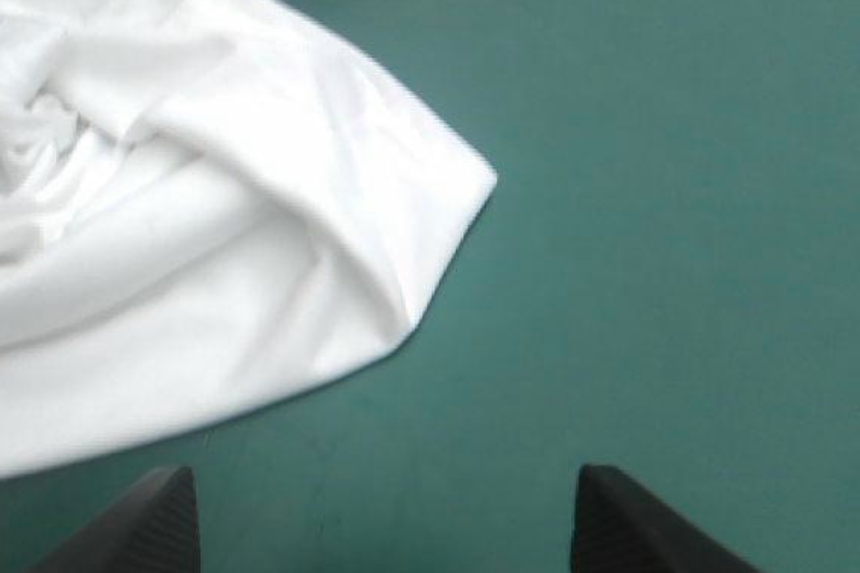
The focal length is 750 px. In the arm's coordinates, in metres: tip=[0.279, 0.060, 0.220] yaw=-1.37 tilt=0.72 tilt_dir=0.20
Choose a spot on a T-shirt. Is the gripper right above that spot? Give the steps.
T-shirt: pixel (116, 221)
Spot straight below the gripper: (373, 561)
Gap right in the picture ≈ -0.090 m
Gap up in the picture ≈ 0.108 m
Picture right, in the arm's axes = (cos(yaw), sin(yaw)) = (cos(-1.37), sin(-1.37)) = (0.199, -0.980)
Picture up, in the arm's axes = (-sin(yaw), cos(yaw)) = (0.980, 0.199)
Move = gap right × picture right + gap up × picture up = -0.090 × (0.199, -0.980) + 0.108 × (0.980, 0.199) = (0.088, 0.110) m
Target = tip + move = (0.279, 0.060) + (0.088, 0.110) = (0.367, 0.170) m
Length of the move = √(0.088² + 0.110²) = 0.141 m
Lined up (within 0.02 m)? 0.141 ≥ 0.02, so no
